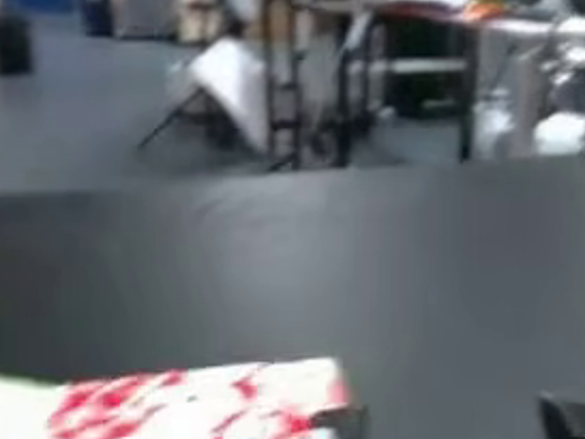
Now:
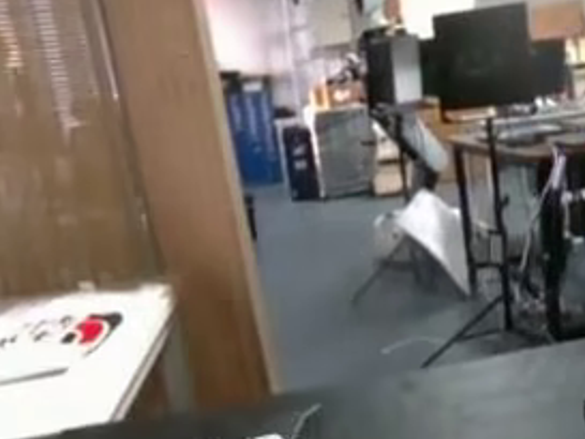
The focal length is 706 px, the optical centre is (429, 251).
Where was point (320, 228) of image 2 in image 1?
[111, 68]
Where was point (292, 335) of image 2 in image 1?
[61, 178]
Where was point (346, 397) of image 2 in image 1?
out of view
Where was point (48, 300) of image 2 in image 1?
out of view
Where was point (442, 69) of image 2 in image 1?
out of view
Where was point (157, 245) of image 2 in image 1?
out of view
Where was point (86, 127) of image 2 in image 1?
out of view
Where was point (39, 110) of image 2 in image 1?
out of view
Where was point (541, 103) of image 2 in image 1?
out of view
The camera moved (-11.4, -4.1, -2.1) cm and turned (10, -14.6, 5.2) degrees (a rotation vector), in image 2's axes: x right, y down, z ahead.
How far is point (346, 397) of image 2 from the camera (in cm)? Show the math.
Match in image 1: out of view, so can't triangulate
Estimated depth: about 63.6 cm
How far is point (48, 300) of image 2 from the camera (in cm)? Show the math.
Match in image 1: out of view, so can't triangulate
Estimated depth: about 102.6 cm
